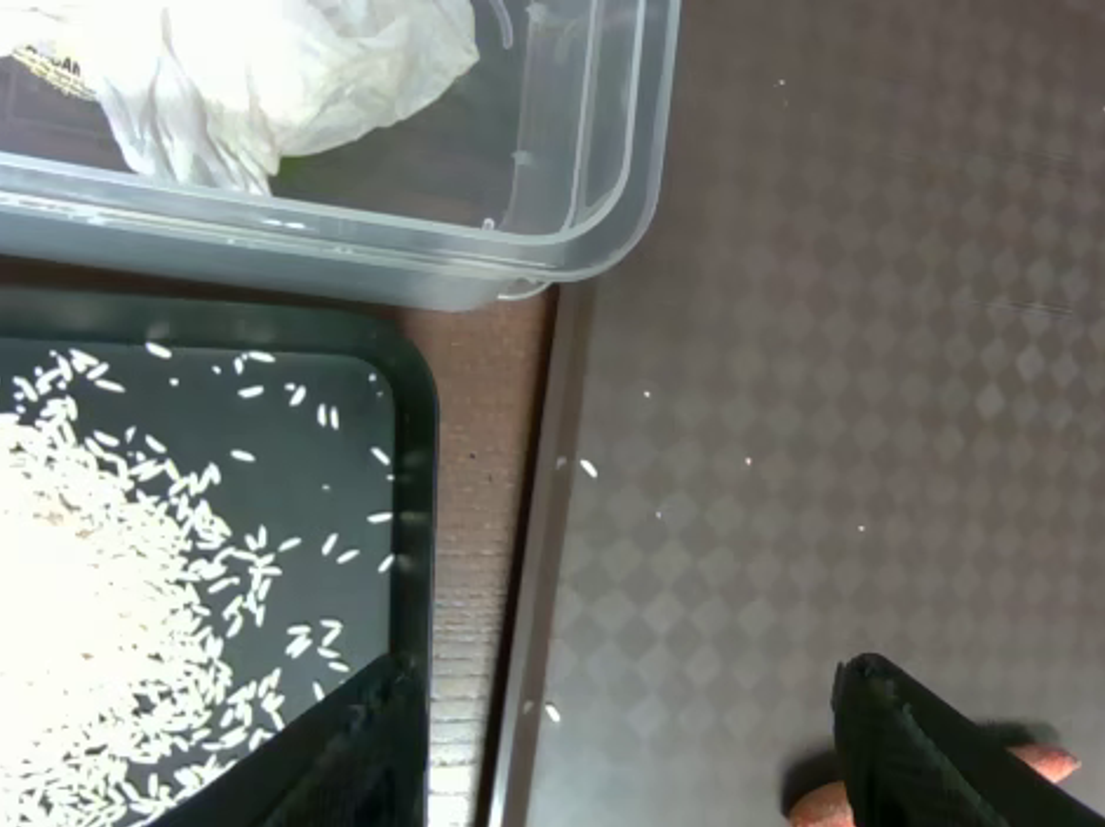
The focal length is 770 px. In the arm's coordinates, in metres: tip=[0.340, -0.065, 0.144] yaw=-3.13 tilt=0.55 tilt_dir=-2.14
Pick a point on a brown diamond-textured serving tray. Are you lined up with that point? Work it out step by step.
Brown diamond-textured serving tray: pixel (929, 353)
Spot straight below the gripper: (468, 527)
Error right in the image ≈ 0.171 m
Error up in the image ≈ 0.061 m
Image right, in the arm's axes = (cos(yaw), sin(yaw)) = (cos(-3.13), sin(-3.13)) = (-1.000, -0.012)
Image up, in the arm's axes = (-sin(yaw), cos(yaw)) = (0.012, -1.000)
Move = error right * image right + error up * image up = 0.171 * (-1.000, -0.012) + 0.061 * (0.012, -1.000) = (-0.170, -0.063) m
Goal = tip + move = (0.340, -0.065) + (-0.170, -0.063) = (0.170, -0.128) m
Distance to move = sqrt((-0.170)^2 + (-0.063)^2) = 0.181 m
Lined up (within 0.02 m)? 0.181 >= 0.02, so no
